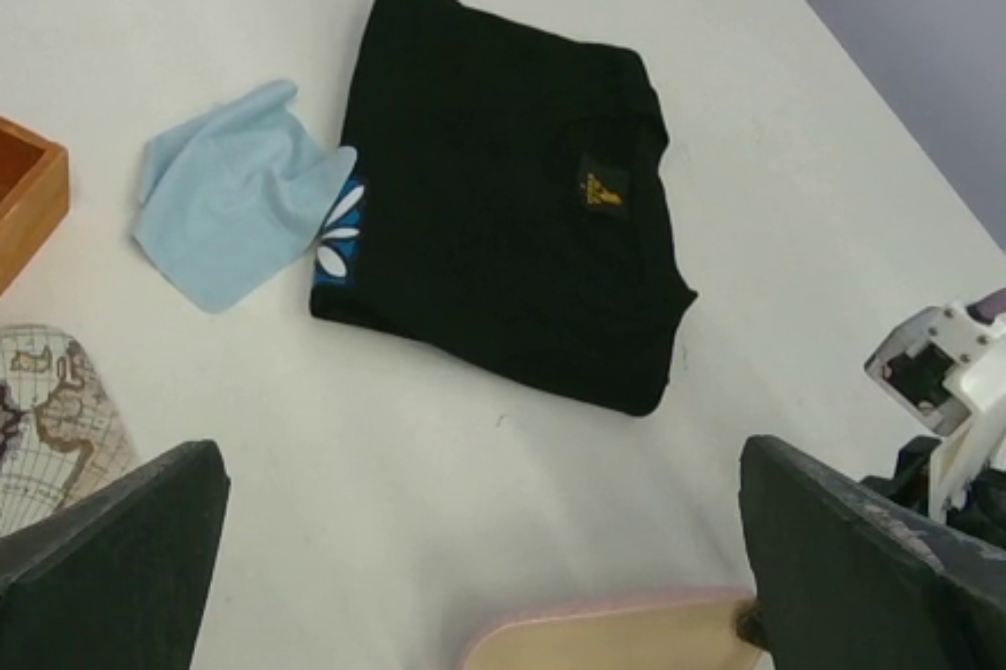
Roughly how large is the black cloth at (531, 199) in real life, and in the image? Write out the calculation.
Actual size ≈ 21.4 cm
Opposite edges: (344, 138), (670, 245)
Apparent size = √((670 - 344)² + (245 - 138)²) = 343 px
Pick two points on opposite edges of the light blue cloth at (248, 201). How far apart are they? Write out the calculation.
Actual size ≈ 10.0 cm
Opposite edges: (179, 127), (298, 254)
Apparent size = √((298 - 179)² + (254 - 127)²) = 174 px
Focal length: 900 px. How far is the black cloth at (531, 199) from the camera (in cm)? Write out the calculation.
Distance = focal length × actual size / apparent size = 900 × 21.4 / 343 = 56.2 cm
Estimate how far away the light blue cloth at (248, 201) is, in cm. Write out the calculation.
Distance = focal length × actual size / apparent size = 900 × 10.0 / 174 = 51.7 cm
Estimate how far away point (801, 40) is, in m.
0.79
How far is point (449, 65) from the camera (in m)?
0.57
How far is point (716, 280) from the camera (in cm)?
58.9
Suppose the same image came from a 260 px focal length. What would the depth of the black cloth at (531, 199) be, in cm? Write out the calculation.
Distance = focal length × actual size / apparent size = 260 × 21.4 / 343 = 16.2 cm
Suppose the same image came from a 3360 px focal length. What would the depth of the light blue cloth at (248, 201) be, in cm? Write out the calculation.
Distance = focal length × actual size / apparent size = 3360 × 10.0 / 174 = 193.1 cm
